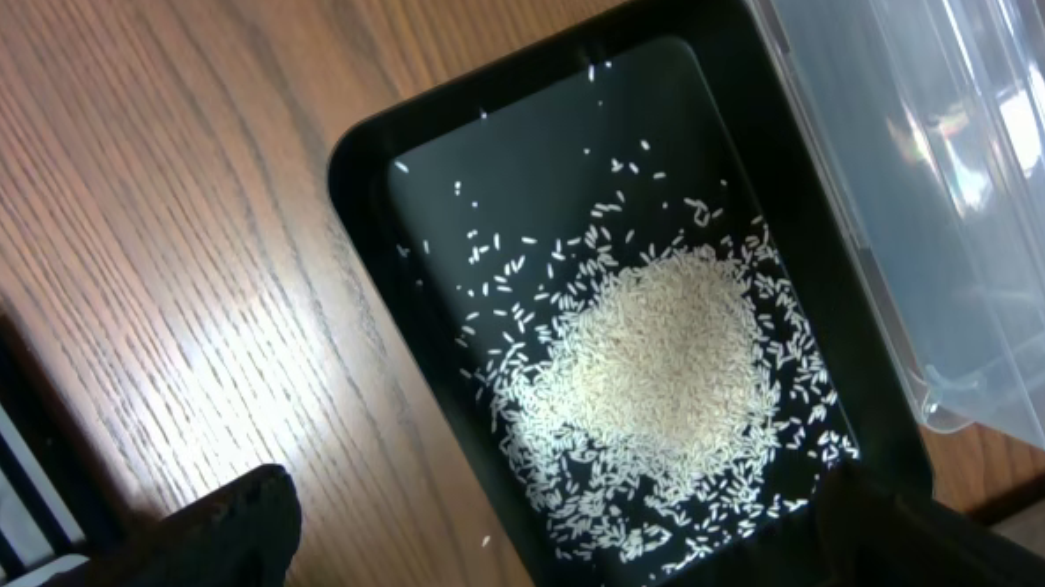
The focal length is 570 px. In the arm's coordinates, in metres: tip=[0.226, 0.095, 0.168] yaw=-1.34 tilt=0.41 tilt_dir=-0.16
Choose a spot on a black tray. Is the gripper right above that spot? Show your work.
Black tray: at (497, 133)
Going straight down, the gripper lands at: (491, 335)
Offset right in the image ≈ 0.003 m
Offset up in the image ≈ 0.092 m
Image right, in the arm's axes = (cos(yaw), sin(yaw)) = (cos(-1.34), sin(-1.34)) = (0.229, -0.973)
Image up, in the arm's axes = (-sin(yaw), cos(yaw)) = (0.973, 0.229)
Move = offset right × image right + offset up × image up = 0.003 × (0.229, -0.973) + 0.092 × (0.973, 0.229) = (0.090, 0.018) m
New position = tip + move = (0.226, 0.095) + (0.090, 0.018) = (0.316, 0.113) m
Length of the move = √(0.090² + 0.018²) = 0.092 m
Lined up (within 0.02 m)? 0.092 ≥ 0.02, so no
